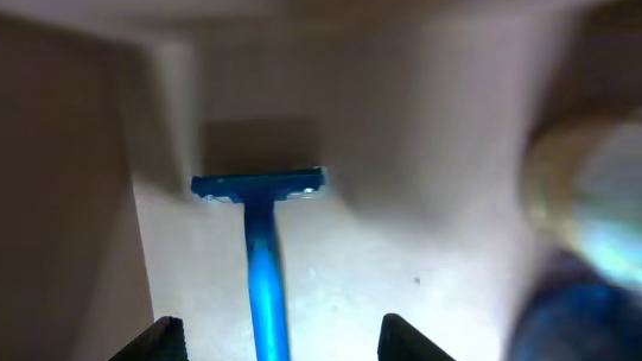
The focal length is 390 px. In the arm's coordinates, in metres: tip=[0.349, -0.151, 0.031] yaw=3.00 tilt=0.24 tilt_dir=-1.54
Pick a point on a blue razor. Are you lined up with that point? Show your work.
Blue razor: pixel (259, 190)
Going straight down, the gripper lands at: (272, 280)
Error right in the image ≈ -0.004 m
Error up in the image ≈ 0.030 m
Image right, in the arm's axes = (cos(yaw), sin(yaw)) = (cos(3.00), sin(3.00)) = (-0.990, 0.141)
Image up, in the arm's axes = (-sin(yaw), cos(yaw)) = (-0.141, -0.990)
Move = error right × image right + error up × image up = -0.004 × (-0.990, 0.141) + 0.030 × (-0.141, -0.990) = (0.000, -0.030) m
Goal = tip + move = (0.349, -0.151) + (0.000, -0.030) = (0.349, -0.181) m
Distance to move = √(0.000² + (-0.030)²) = 0.030 m
Lined up (within 0.02 m)? 0.030 ≥ 0.02, so no
